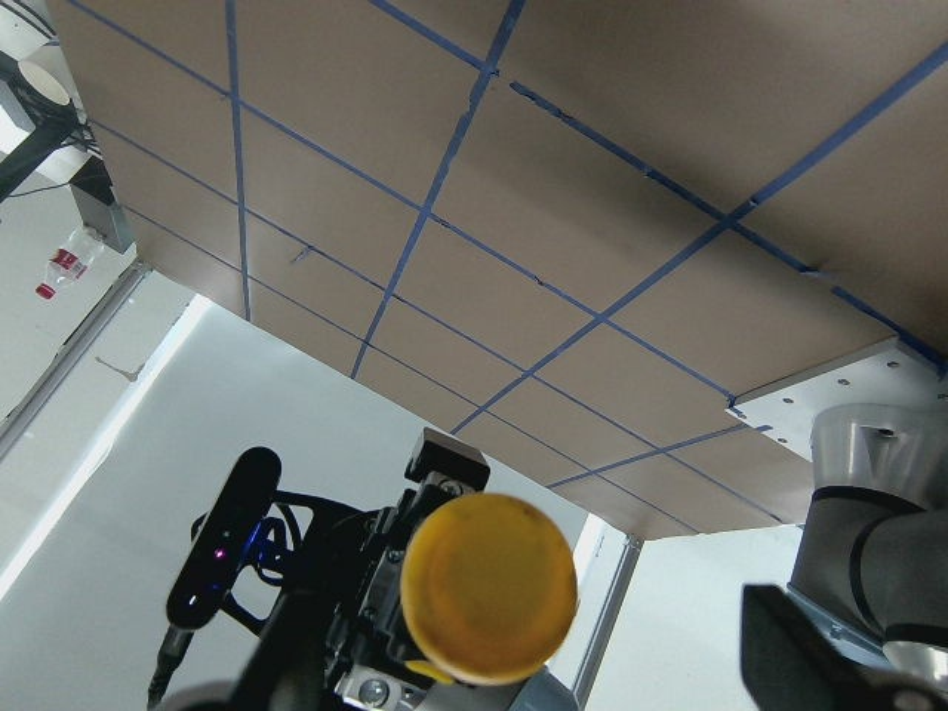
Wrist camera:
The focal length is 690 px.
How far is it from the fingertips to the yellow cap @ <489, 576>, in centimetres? 2.4 centimetres
